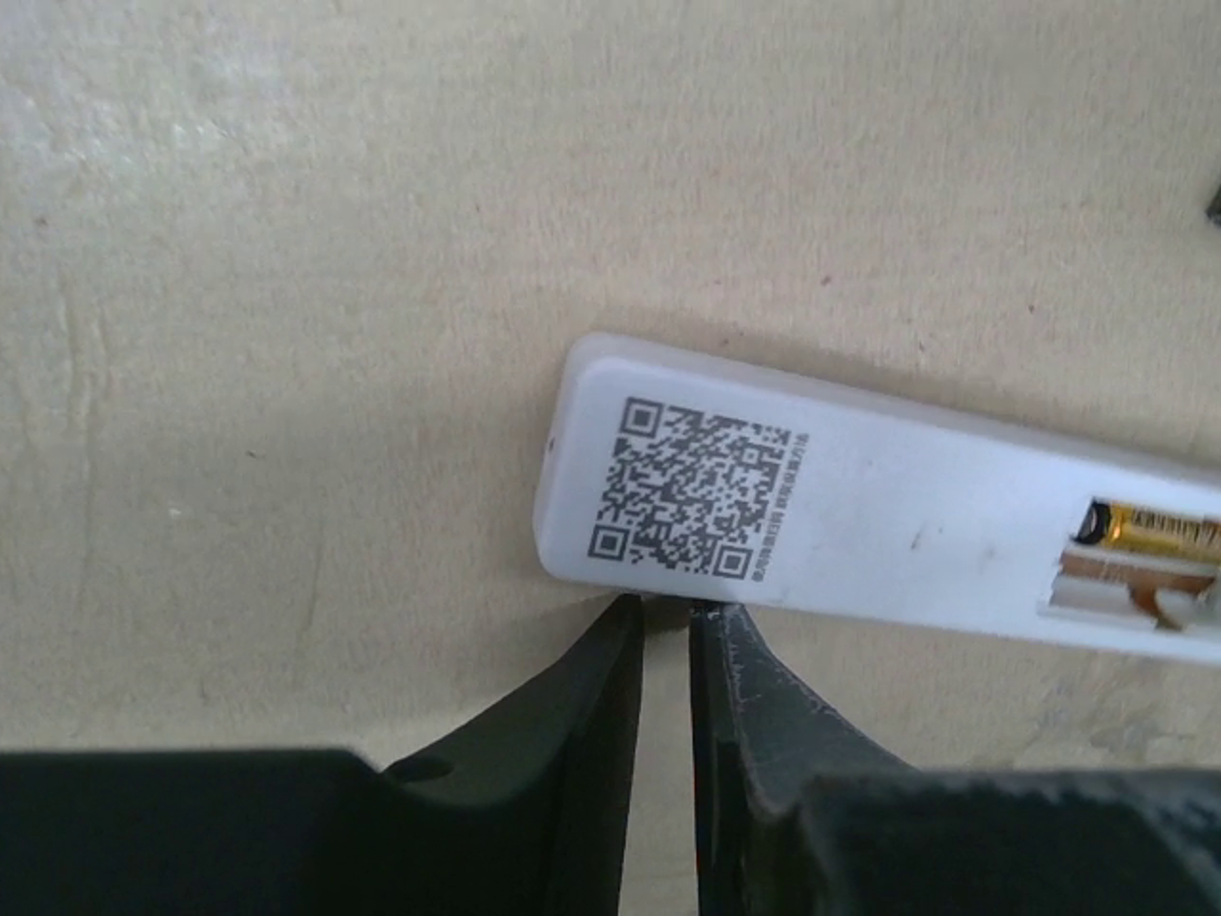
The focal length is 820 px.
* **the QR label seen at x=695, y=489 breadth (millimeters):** 29
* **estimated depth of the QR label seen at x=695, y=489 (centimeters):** 12
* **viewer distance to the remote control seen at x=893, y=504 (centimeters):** 13
